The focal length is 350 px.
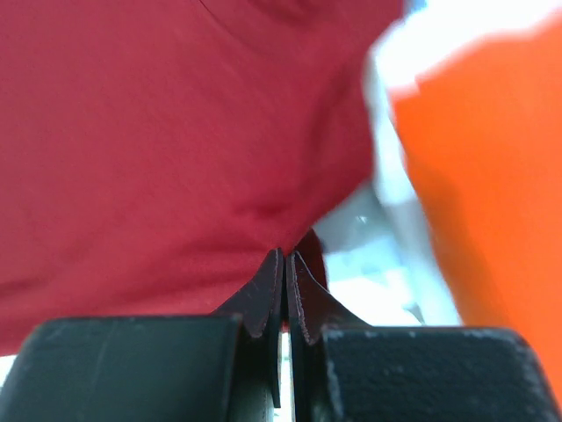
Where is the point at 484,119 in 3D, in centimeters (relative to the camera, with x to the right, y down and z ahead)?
(6.0, -2.9, 10.4)

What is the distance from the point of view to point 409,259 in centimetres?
19.7

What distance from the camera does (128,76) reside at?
0.22m

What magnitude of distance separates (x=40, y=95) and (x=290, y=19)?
0.18 meters

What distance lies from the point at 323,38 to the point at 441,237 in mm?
121

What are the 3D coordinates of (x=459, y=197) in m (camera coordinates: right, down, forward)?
(0.057, -0.006, 0.115)

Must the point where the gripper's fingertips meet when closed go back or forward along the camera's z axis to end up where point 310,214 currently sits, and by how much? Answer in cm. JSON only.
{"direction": "forward", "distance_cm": 5.7}

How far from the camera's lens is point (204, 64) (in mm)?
203

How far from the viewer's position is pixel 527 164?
103 mm

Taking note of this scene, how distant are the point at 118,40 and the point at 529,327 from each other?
25.2 cm

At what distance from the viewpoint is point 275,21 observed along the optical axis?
18.5 centimetres

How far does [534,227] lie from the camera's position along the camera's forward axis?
0.11 metres

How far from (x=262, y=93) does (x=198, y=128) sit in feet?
0.15

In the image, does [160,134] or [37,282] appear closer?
[160,134]

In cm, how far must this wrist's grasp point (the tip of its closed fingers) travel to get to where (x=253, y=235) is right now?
7.4

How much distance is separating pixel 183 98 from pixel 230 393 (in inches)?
8.23

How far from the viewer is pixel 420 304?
0.676 ft

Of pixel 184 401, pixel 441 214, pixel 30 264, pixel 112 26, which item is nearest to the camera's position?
pixel 184 401

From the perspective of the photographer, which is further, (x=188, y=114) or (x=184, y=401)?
(x=188, y=114)

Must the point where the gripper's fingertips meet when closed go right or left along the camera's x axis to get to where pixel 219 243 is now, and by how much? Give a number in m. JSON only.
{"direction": "left", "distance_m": 0.044}

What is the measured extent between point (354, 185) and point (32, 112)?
0.23 m

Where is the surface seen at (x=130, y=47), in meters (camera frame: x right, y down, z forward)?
(-0.096, -0.103, 0.209)

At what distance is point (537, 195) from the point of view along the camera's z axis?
0.344ft

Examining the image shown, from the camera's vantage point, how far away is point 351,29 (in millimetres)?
174

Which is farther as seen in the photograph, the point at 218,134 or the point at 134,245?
the point at 134,245

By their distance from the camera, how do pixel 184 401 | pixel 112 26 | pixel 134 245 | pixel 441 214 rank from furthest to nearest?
pixel 134 245
pixel 112 26
pixel 441 214
pixel 184 401

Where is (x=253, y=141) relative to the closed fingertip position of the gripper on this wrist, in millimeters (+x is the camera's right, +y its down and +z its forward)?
(-20, -64, 61)
